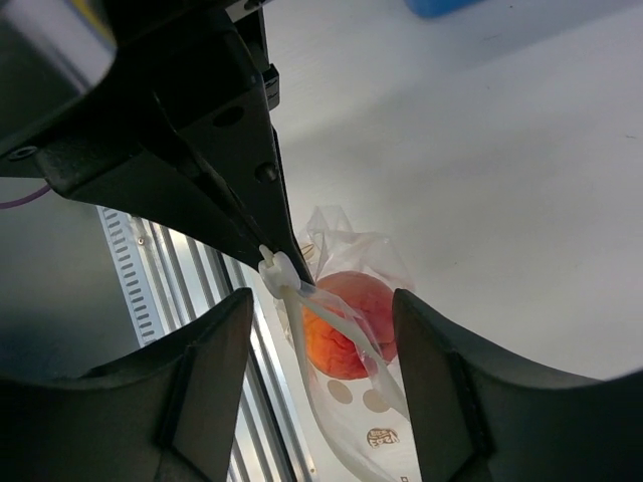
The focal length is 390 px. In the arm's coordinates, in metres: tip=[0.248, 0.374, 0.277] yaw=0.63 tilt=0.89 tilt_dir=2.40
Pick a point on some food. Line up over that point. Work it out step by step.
Food: pixel (334, 355)
Where the gripper would land: (358, 277)
Offset right in the picture ≈ -0.011 m
Offset up in the picture ≈ -0.042 m
Picture right, in the arm's axes = (cos(yaw), sin(yaw)) = (cos(0.63), sin(0.63)) = (0.808, 0.589)
Picture up, in the arm's axes = (-sin(yaw), cos(yaw)) = (-0.589, 0.808)
Move = offset right × picture right + offset up × picture up = -0.011 × (0.808, 0.589) + (-0.042) × (-0.589, 0.808) = (0.016, -0.040) m
Target = tip + move = (0.248, 0.374) + (0.016, -0.040) = (0.264, 0.334) m
Length of the move = √(0.016² + (-0.040)²) = 0.043 m
Lined up before moving (within 0.02 m)? 0.043 ≥ 0.02, so no
